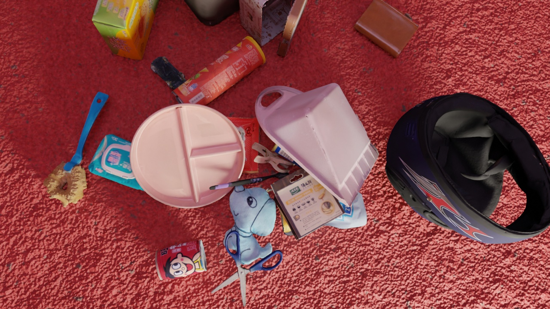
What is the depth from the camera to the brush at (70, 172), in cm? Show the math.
Opposite edges: (108, 95), (49, 194)
True size parallel to the image plane ≈ 24.4 cm
Apparent size = √((108 - 49)² + (194 - 95)²) = 115 px
Focal length ≈ 390 px
Distance = focal length × true size / apparent size = 390 × 24.4 / 115 = 82.7 cm
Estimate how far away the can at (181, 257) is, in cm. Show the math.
Opposite edges: (155, 266), (205, 253)
True size parallel to the image plane ≈ 10.5 cm
Apparent size = √((205 - 155)² + (266 - 253)²) = 52 px
Distance = focal length × true size / apparent size = 390 × 10.5 / 52 = 78.8 cm
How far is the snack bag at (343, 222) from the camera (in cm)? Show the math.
Opposite edges: (283, 227), (365, 208)
True size parallel to the image plane ≈ 18.7 cm
Apparent size = √((365 - 283)² + (227 - 208)²) = 84 px
Distance = focal length × true size / apparent size = 390 × 18.7 / 84 = 86.8 cm
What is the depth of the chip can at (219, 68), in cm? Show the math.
Opposite edges: (179, 103), (258, 44)
True size parallel to the image plane ≈ 22.1 cm
Apparent size = √((258 - 179)² + (103 - 44)²) = 99 px
Distance = focal length × true size / apparent size = 390 × 22.1 / 99 = 87.1 cm
